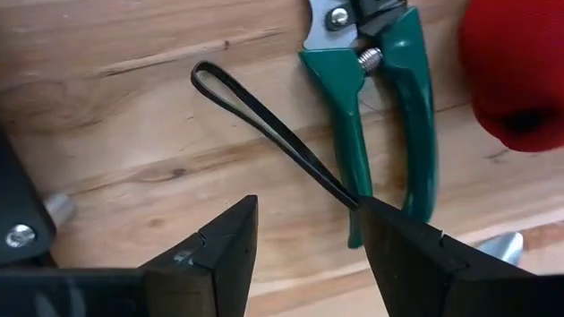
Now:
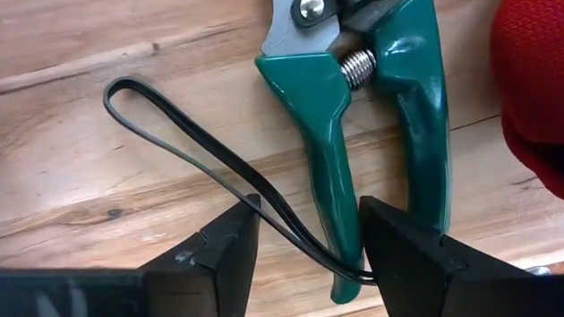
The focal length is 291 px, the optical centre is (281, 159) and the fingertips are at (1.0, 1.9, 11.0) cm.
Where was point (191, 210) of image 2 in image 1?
[238, 172]
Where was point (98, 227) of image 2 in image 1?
[163, 184]
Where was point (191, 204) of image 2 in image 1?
[239, 167]
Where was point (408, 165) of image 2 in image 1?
[406, 140]
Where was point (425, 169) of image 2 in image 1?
[419, 144]
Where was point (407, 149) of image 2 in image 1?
[405, 126]
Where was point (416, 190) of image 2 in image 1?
[413, 162]
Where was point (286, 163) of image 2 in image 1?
[317, 134]
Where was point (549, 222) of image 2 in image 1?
[520, 190]
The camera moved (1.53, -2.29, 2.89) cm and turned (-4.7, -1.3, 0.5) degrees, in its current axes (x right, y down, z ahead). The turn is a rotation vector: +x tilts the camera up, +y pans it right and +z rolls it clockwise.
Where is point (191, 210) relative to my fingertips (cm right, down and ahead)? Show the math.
Match in image 1: (238, 172)
Lens distortion: small
With the camera's turn undone = (238, 172) rotated by (4.7, 1.3, -0.5) degrees = (245, 148)
Parallax in y = 148 - 210 = -62 px
Pixels from centre = 148 - 159 = -11 px
Depth = (focal length * move down - pixels from centre * move ahead) / parallax = (291 * (-2.29) - (-11) * 2.89) / (-62) = (-666.39 - (-31.79)) / (-62) = -634.6 / (-62) = 10.2 cm
Right of the camera = (x - centre x) * depth / focal length = (191 - 281) * 10.2 / 291 = -3.2 cm
Down from the camera = (y - centre y) * depth / focal length = (210 - 159) * 10.2 / 291 = 1.8 cm
Offset = (right, down, depth) - fingertips = (-3.2, 1.8, 10.2) - (1.0, 1.9, 11.0) = (-4.2, -0.1, -0.8) cm
Is that point where the fingertips would close? maybe
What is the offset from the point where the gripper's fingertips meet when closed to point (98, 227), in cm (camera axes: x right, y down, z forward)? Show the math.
Match in image 1: (163, 184)
Lens distortion: small
With the camera's turn undone = (163, 184) rotated by (4.7, 1.3, -0.5) degrees = (171, 161)
Parallax in x = 171 - 98 = 73 px
Pixels from centre = 171 - 281 = -110 px
Depth = (focal length * move right - pixels from centre * move ahead) / parallax = (291 * 1.53 - (-110) * 2.89) / 73 = (445.23 - (-317.9)) / 73 = 763.13 / 73 = 10.5 cm
Right of the camera = (x - centre x) * depth / focal length = (98 - 281) * 10.5 / 291 = -6.6 cm
Down from the camera = (y - centre y) * depth / focal length = (227 - 159) * 10.5 / 291 = 2.5 cm
Offset = (right, down, depth) - fingertips = (-6.6, 2.5, 10.5) - (1.0, 1.9, 11.0) = (-7.6, 0.6, -0.5) cm
Is that point where the fingertips would close? no
